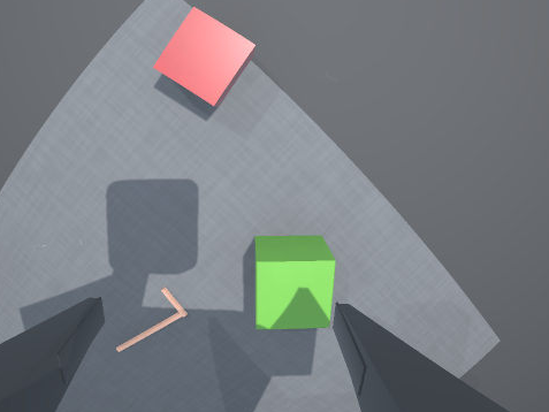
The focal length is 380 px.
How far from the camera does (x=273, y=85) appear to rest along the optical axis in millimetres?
186

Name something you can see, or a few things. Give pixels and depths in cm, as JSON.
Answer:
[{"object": "hex key", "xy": [160, 325], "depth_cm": 21.3}, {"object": "block", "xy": [292, 282], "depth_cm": 17.4}, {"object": "cube", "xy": [205, 56], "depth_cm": 15.1}]

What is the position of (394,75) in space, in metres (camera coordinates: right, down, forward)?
(0.064, -0.069, 0.189)

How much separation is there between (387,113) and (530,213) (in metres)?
0.124

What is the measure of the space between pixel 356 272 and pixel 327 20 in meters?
0.139

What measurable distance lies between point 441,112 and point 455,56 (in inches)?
1.31

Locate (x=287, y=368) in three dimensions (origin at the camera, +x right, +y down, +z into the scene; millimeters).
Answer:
(9, 104, 230)

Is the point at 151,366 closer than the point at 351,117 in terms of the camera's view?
No

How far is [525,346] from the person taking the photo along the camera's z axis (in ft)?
0.808

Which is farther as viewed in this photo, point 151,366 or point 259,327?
point 151,366

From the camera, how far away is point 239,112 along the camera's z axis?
0.618 ft

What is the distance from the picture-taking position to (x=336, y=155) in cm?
19.8

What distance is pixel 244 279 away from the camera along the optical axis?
0.212 metres

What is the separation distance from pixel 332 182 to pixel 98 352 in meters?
0.182

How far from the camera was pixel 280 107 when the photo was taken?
18.9 centimetres

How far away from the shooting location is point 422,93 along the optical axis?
193 millimetres

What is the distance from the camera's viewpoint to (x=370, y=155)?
0.654 feet
